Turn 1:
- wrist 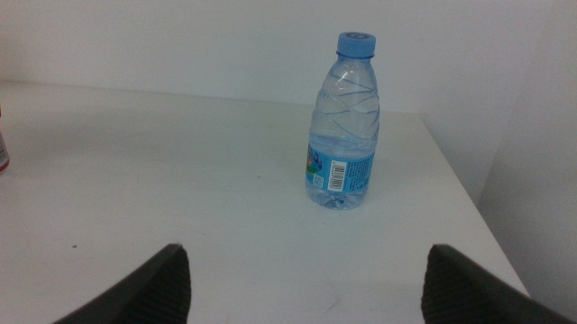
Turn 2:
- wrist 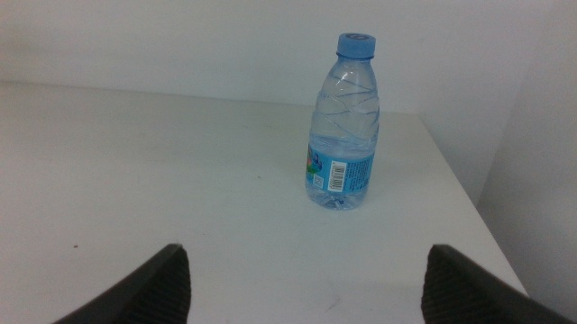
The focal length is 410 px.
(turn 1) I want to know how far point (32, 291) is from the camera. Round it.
approx. 12 inches
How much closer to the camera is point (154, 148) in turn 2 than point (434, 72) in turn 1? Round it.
5 inches
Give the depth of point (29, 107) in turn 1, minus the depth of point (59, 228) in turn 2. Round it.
7 inches
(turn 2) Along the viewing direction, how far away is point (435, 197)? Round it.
approx. 18 inches
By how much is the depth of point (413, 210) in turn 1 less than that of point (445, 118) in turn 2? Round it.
9 inches
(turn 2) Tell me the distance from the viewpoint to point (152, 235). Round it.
approx. 14 inches
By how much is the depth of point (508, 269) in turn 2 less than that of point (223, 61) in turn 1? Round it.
10 inches
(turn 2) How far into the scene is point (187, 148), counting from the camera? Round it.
approx. 19 inches
